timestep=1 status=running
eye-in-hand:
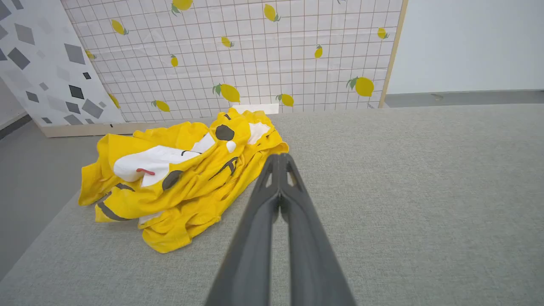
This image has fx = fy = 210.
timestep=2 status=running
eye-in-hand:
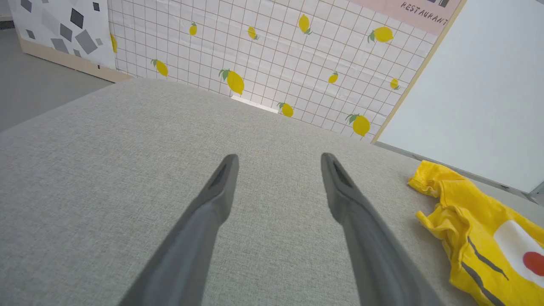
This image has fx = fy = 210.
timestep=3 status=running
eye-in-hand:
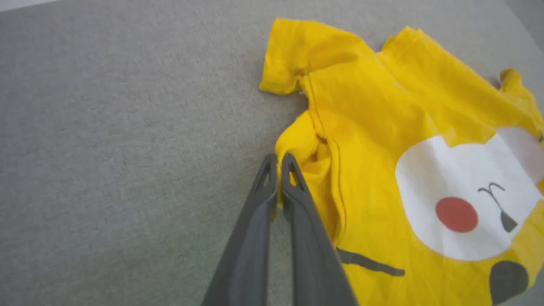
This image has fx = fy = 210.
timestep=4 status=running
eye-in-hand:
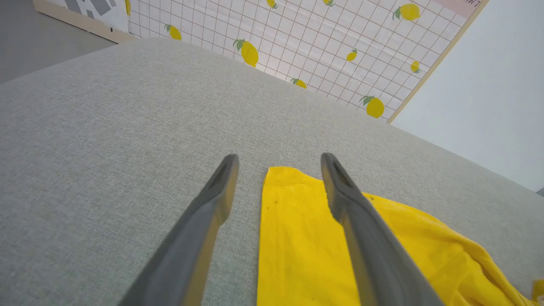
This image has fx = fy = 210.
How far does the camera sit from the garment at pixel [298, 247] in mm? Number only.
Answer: 160
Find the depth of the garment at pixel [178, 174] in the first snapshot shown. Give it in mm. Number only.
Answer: 226
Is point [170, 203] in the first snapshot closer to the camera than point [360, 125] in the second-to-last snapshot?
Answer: no
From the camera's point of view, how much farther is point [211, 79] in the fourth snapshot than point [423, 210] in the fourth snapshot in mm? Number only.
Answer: 71
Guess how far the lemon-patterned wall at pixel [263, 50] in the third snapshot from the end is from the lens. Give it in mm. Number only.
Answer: 819
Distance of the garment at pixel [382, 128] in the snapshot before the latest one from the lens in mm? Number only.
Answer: 140
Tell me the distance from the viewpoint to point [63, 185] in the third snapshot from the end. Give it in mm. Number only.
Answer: 184
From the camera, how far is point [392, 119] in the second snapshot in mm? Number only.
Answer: 1077
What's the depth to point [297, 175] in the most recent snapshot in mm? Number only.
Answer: 208
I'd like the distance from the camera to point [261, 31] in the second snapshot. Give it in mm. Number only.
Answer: 782
